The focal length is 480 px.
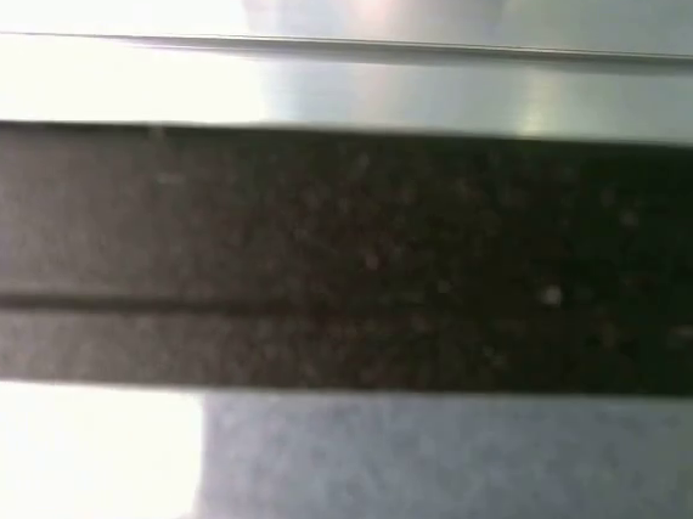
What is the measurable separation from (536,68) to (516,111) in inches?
0.79

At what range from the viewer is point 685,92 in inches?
8.05

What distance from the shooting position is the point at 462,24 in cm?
20.3

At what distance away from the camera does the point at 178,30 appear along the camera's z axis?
20.3 centimetres

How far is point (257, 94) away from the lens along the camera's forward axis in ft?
0.67

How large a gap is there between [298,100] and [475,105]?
0.249 ft

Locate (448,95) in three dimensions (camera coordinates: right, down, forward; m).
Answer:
(0.043, -0.070, 0.205)

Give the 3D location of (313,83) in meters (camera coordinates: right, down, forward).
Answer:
(-0.014, -0.075, 0.205)

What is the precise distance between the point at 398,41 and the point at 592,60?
3.31 inches

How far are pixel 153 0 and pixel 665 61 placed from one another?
0.22 metres

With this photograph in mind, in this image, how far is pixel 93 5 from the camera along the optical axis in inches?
7.95

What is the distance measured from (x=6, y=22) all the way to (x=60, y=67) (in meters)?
0.03

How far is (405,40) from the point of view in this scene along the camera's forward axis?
202 millimetres

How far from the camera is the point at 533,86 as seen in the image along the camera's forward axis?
205 mm

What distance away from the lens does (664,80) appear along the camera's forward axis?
20.5cm

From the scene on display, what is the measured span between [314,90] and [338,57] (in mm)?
18

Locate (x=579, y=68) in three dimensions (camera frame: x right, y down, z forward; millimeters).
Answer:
(100, -82, 205)

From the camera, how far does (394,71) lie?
20.5 cm
